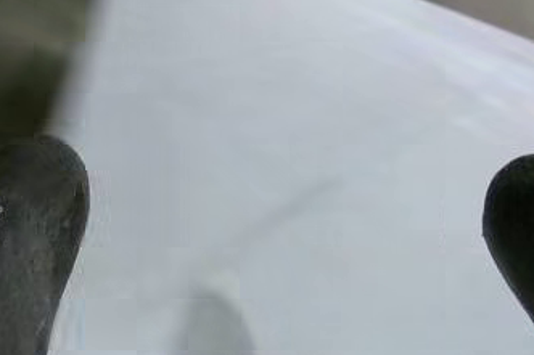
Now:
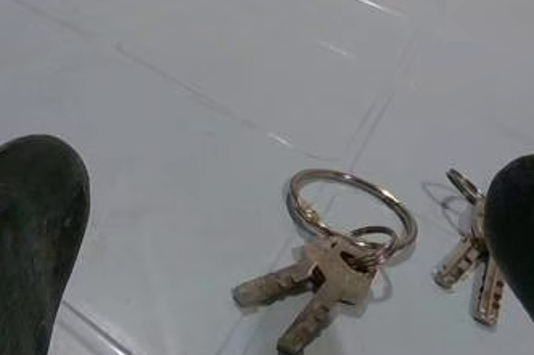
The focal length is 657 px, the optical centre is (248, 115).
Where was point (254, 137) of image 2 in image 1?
hidden
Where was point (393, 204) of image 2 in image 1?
out of view
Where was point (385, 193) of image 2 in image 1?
out of view
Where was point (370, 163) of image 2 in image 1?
out of view
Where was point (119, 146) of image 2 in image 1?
[452, 234]
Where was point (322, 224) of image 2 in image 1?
out of view
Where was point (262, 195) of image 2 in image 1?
out of view
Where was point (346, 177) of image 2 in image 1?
out of view
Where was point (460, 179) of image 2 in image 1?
out of view
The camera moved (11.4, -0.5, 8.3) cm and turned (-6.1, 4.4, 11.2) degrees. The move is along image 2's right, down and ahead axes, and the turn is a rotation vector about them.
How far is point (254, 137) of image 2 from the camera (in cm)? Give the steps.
In image 1: hidden, so can't triangulate
Depth by eye ≈ 23.9 cm
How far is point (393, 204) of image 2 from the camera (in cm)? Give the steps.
In image 1: out of view, so can't triangulate
Depth by eye ≈ 22.1 cm
